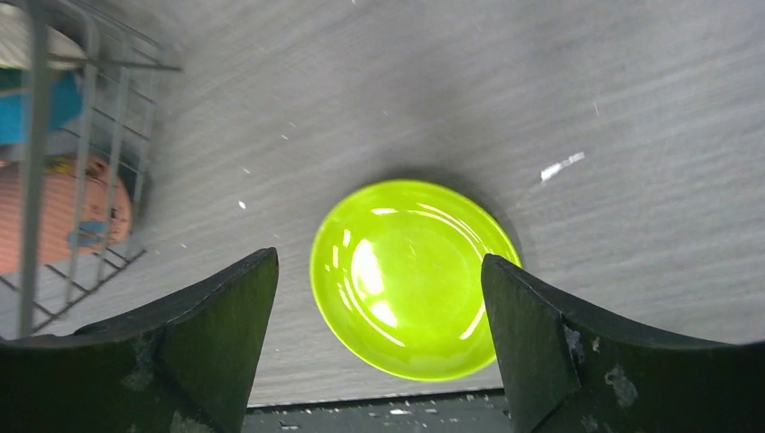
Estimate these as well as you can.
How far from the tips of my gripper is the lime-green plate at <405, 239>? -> 125 millimeters
